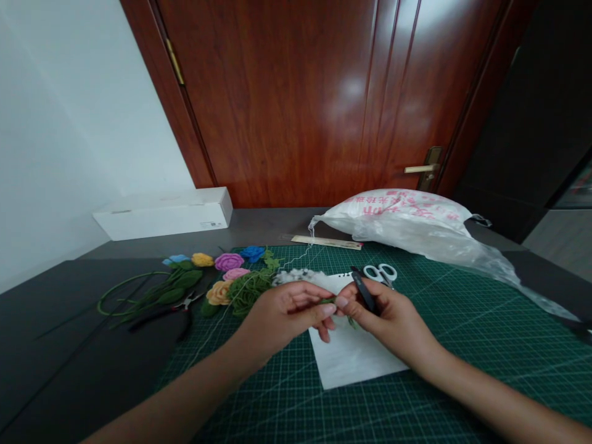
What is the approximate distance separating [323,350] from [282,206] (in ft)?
2.321

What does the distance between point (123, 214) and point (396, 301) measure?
2.600 feet

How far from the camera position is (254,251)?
0.498 meters

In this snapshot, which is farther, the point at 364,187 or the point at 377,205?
the point at 364,187

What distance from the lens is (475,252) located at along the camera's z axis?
261 mm

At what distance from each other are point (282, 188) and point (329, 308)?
2.307 ft

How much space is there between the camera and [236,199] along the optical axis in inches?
36.89

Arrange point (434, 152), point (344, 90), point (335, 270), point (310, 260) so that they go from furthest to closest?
1. point (434, 152)
2. point (344, 90)
3. point (310, 260)
4. point (335, 270)

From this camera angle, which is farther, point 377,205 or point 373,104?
point 373,104

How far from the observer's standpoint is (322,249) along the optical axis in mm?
533

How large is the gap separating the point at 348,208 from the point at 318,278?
233 mm

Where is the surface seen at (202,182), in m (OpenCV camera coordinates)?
(-0.392, -0.223, 0.842)

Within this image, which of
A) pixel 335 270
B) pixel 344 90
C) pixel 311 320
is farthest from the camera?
pixel 344 90

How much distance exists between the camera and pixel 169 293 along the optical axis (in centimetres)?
41.0

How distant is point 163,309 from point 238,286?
0.526ft

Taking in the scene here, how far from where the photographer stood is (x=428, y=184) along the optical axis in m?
0.794

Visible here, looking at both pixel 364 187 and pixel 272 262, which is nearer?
pixel 272 262

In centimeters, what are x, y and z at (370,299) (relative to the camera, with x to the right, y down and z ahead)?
(9.3, 12.7, 24.0)

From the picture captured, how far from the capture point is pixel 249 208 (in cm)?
93.8

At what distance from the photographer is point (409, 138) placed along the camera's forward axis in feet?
2.272

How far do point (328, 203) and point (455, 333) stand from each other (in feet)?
2.244

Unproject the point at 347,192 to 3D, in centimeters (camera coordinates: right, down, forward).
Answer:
(22.7, -17.3, 83.7)

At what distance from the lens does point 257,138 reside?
28.74 inches
